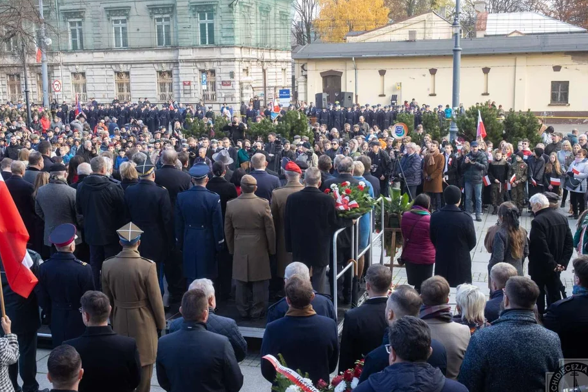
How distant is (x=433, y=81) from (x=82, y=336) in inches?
1489

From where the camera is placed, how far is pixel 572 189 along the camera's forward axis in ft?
49.5

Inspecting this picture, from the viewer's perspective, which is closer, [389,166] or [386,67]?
[389,166]

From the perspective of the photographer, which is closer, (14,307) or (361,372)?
(361,372)

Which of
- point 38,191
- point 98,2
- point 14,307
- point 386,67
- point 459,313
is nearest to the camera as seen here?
point 459,313

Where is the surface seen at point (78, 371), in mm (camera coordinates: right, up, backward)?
(-1352, -1102, -4173)

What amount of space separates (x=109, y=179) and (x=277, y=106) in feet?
80.3

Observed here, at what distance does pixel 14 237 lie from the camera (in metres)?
6.33

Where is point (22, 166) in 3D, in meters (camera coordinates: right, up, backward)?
(-3.90, 0.42, -9.58)

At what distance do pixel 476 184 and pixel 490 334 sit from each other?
11410mm

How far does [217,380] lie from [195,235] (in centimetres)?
390

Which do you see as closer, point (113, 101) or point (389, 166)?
point (389, 166)

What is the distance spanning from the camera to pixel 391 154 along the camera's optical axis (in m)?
16.3

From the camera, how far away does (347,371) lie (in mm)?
4493

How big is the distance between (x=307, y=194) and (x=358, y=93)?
1369 inches

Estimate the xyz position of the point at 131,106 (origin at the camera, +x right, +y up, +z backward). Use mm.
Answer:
(-9650, 5352, -39879)

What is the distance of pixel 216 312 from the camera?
8801mm

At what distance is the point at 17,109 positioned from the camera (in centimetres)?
3798

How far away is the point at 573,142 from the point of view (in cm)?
1835

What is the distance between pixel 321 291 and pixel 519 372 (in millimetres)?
4364

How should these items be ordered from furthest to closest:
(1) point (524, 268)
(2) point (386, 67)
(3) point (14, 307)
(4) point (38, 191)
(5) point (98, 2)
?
(5) point (98, 2), (2) point (386, 67), (1) point (524, 268), (4) point (38, 191), (3) point (14, 307)

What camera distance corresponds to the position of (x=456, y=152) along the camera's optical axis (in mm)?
16223

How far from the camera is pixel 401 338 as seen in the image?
11.6 feet
